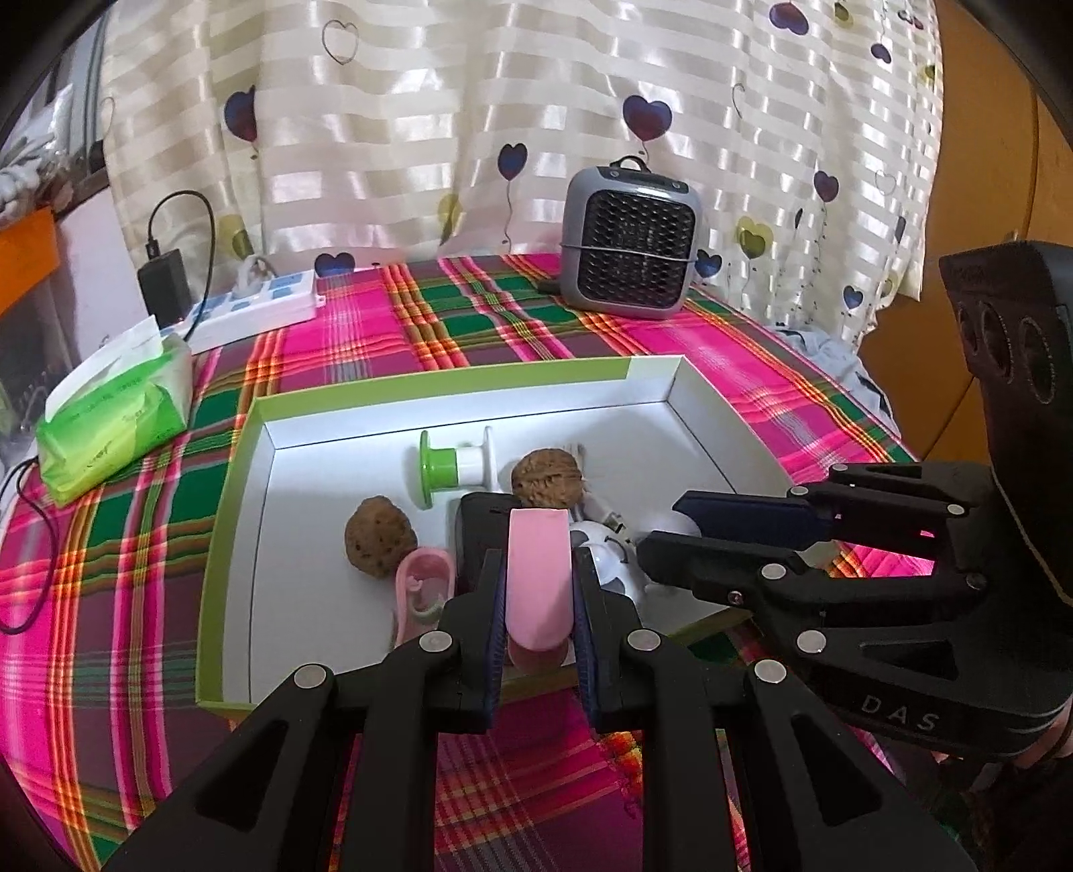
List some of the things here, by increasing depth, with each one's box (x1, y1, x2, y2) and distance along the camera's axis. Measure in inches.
white green box: [196, 356, 792, 718], 5.4 in
black plastic object: [455, 491, 523, 595], 6.0 in
green white spool: [418, 427, 496, 509], 6.4 in
white plastic object: [581, 483, 638, 547], 6.8 in
white power strip: [162, 271, 325, 353], 11.1 in
gray portable heater: [559, 156, 702, 319], 11.6 in

